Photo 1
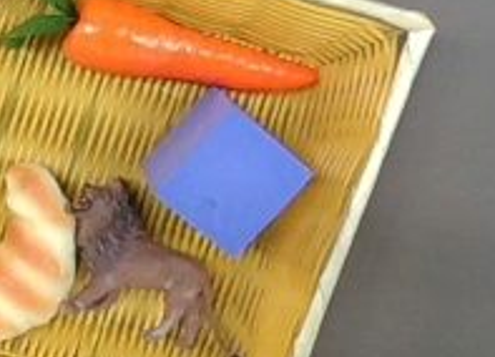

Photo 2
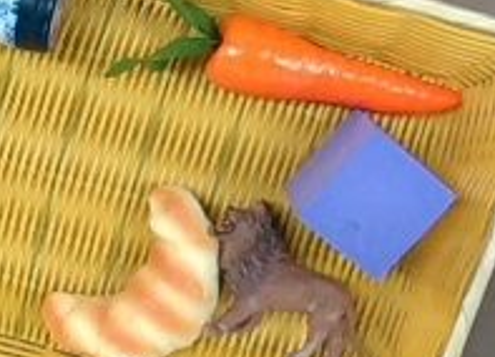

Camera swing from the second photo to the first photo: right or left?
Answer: right
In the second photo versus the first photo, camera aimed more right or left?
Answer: left
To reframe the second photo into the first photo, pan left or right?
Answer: right
